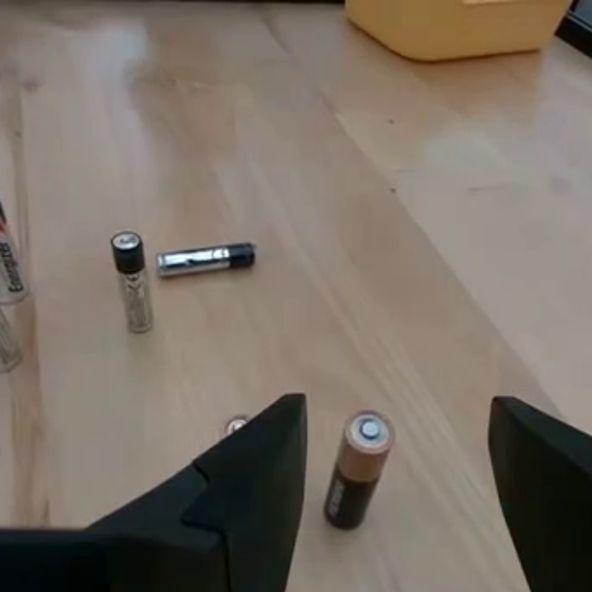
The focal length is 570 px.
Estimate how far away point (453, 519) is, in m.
0.190
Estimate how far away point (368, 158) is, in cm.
34.4
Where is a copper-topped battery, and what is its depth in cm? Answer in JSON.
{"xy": [355, 469], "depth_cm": 15.5}
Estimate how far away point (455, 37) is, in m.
0.450
